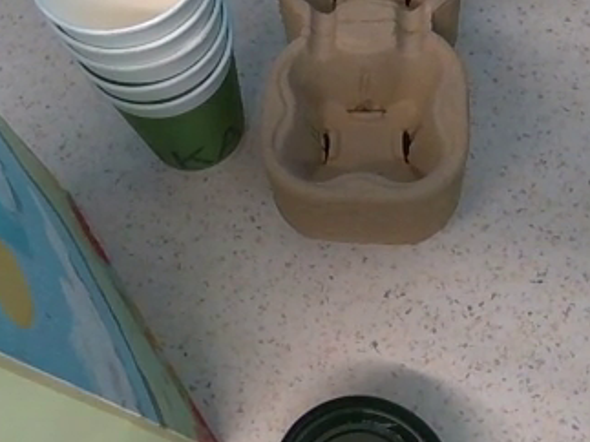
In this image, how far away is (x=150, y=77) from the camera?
355mm

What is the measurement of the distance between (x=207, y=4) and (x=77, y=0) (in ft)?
0.226

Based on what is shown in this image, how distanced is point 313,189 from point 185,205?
0.469 feet

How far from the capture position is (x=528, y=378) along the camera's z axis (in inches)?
15.99

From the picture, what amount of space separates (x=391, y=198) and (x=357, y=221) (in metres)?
0.029

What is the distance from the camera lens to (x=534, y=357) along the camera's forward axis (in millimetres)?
410

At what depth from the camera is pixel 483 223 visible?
44.5 cm

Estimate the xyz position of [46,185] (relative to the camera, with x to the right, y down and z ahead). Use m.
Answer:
(-0.131, -0.019, 0.368)

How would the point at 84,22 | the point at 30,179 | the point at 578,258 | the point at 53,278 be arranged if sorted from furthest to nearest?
the point at 578,258, the point at 84,22, the point at 30,179, the point at 53,278

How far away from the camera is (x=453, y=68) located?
0.374m

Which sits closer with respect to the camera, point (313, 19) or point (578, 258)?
point (313, 19)

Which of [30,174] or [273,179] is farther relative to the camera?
[273,179]

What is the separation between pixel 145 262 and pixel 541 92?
0.920ft

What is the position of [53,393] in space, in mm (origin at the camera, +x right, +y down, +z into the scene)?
(-73, 52, 211)

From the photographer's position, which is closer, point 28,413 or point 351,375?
point 28,413

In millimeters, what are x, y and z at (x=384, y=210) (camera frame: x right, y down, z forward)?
(44, -5, 360)

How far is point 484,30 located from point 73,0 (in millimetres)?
285

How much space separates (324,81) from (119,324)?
177mm

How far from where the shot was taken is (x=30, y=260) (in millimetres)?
229

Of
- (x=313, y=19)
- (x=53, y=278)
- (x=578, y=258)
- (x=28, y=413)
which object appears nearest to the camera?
(x=28, y=413)

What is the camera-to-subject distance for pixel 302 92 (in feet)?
1.316

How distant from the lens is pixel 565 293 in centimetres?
42.3

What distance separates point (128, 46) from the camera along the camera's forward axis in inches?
13.07
